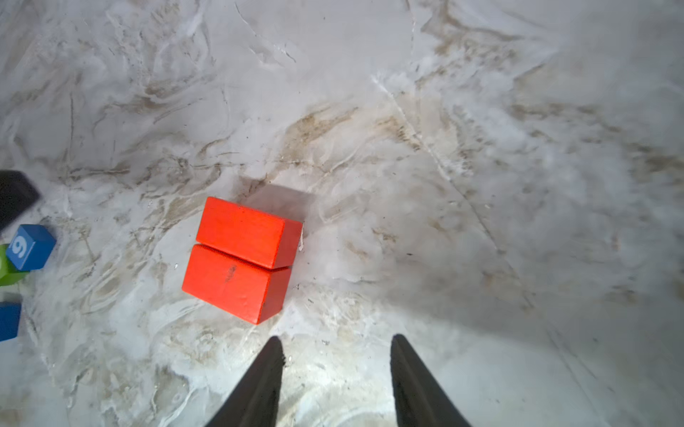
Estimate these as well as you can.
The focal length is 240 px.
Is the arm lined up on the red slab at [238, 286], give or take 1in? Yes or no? No.
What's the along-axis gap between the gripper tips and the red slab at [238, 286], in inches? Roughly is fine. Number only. 2
